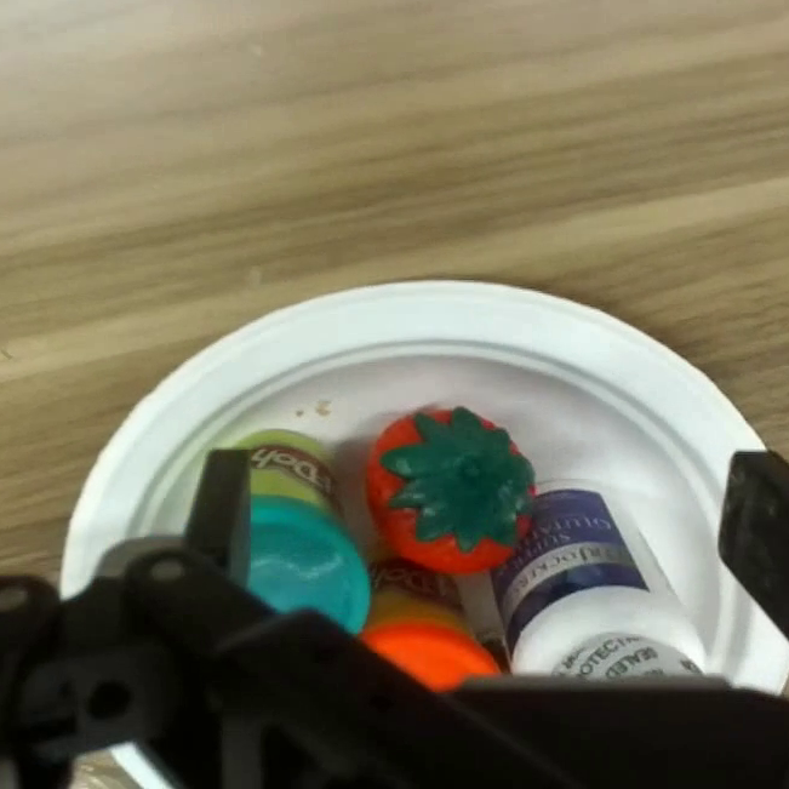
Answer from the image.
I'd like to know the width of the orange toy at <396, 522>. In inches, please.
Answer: Close to 1.7 in.
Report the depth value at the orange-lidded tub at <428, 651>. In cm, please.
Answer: It's 22.6 cm away.
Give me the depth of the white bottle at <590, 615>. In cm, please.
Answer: Around 20.7 cm.
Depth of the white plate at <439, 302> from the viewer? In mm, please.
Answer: I'd say 229 mm.
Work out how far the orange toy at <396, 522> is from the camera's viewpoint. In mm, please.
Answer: 234 mm, roughly.
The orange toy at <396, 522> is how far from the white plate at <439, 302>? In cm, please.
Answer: Looks like 5.9 cm.
